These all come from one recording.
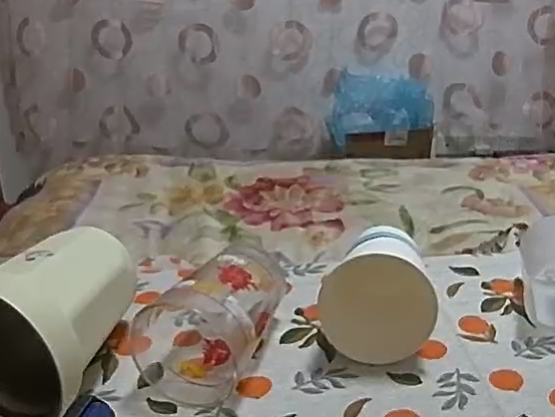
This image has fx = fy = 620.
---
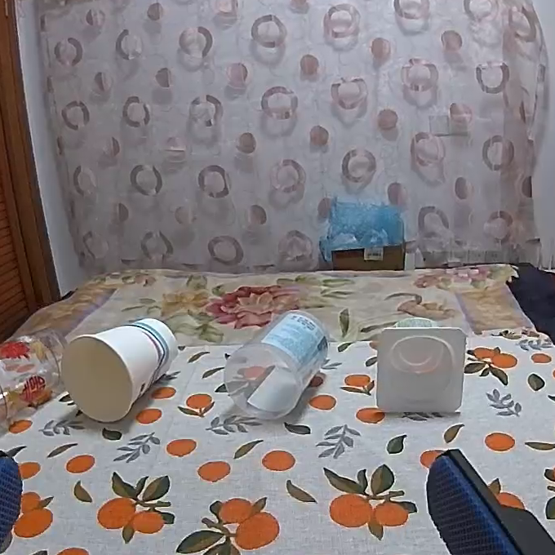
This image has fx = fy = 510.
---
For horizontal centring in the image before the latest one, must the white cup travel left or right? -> left
